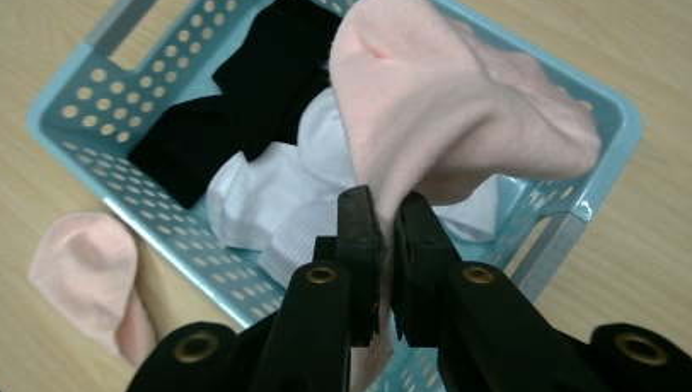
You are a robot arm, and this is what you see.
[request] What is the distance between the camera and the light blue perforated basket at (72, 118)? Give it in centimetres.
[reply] 24.4 centimetres
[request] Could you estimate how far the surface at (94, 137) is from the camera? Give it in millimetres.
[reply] 265 millimetres
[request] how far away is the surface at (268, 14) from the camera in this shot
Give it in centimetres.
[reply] 29.6 centimetres
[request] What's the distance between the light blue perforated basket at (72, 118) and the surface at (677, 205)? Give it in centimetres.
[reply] 41.1 centimetres
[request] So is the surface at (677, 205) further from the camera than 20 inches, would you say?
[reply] nope
